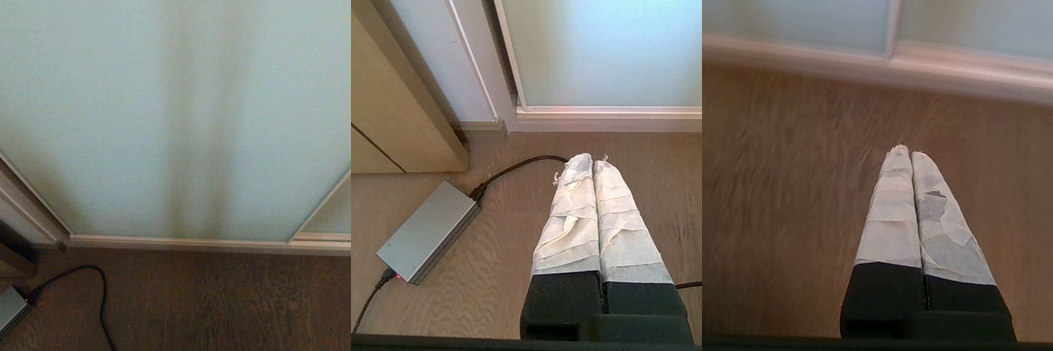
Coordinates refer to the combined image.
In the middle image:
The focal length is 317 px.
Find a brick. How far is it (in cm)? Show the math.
Position in the image: (430, 231)
Opposite edges: (394, 272), (465, 194)
Span in pixels = √((465 - 394)² + (272 - 194)²) = 105 px
Physical span ≈ 22.0 cm
Depth = focal length × physical span / span in pixels = 317 × 22.0 / 105 = 66.4 cm
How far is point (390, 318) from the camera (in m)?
0.68
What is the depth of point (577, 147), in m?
0.83
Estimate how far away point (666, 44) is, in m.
0.60
